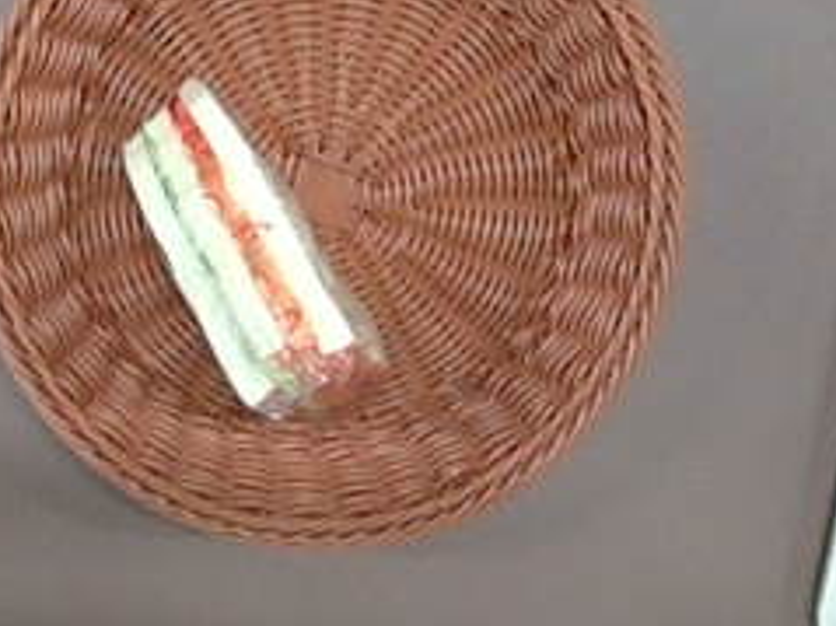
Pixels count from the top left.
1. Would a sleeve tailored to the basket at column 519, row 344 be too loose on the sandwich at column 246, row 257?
yes
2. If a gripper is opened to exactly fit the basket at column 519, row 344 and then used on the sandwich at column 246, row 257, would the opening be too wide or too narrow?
too wide
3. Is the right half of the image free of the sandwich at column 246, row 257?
yes
